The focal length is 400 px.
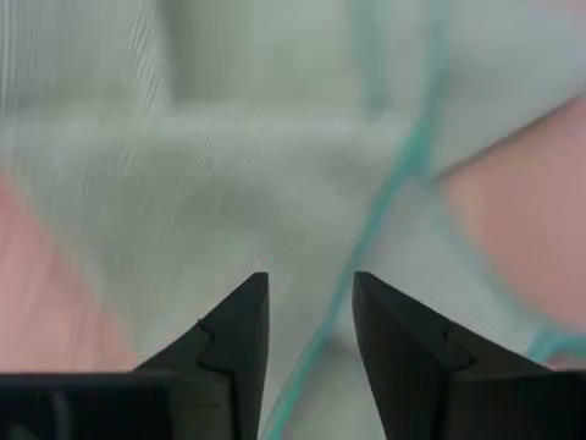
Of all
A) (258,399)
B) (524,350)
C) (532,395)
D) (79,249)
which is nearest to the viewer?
(532,395)

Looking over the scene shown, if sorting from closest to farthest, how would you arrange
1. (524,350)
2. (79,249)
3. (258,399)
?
(258,399), (524,350), (79,249)

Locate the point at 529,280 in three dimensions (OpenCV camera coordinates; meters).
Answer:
(0.106, 0.027, 0.180)

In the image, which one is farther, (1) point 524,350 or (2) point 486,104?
(2) point 486,104

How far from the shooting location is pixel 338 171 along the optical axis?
203mm

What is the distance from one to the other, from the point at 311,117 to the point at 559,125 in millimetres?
125

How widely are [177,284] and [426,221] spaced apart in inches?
4.85

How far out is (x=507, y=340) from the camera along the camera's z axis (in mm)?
173

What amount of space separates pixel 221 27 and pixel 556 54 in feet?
0.60

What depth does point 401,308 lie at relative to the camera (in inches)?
3.21

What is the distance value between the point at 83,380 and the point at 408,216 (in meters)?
0.18

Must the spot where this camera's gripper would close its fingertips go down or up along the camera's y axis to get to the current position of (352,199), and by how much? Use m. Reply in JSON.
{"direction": "up", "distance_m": 0.030}

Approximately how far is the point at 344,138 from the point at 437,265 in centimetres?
7.9

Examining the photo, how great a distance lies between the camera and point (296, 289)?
18.4 cm

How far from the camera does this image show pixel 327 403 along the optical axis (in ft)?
0.55

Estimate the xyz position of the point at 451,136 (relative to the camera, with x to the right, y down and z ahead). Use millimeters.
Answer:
(81, -43, 206)

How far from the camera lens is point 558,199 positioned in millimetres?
192

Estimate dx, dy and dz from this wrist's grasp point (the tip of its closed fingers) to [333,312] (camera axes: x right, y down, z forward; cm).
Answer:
(1.3, 2.2, 7.0)

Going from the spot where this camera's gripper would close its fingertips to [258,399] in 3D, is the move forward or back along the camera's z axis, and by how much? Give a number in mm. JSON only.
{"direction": "back", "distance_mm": 26}

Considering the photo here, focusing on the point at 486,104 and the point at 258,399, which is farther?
the point at 486,104

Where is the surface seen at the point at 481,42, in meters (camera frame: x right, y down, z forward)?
(0.103, -0.098, 0.221)

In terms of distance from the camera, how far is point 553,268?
182 millimetres

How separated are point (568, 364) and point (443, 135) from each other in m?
0.12

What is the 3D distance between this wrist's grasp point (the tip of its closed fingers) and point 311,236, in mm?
84

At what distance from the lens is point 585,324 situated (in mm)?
173

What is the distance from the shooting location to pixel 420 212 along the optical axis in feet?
0.64
